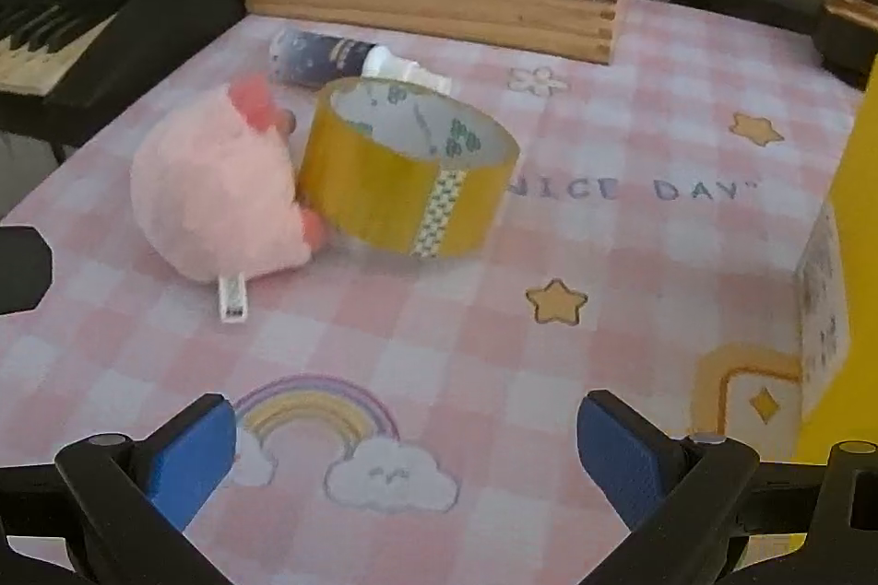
Operator: Suppose two copies of the plush slid sideways at the same speed in opposite directions. Which way, right or left, is the one that exits the photo first going?
Robot: left
Operator: Suppose I mirror this picture across its horizontal axis. Would the plush then appear on the right or left?
Robot: left
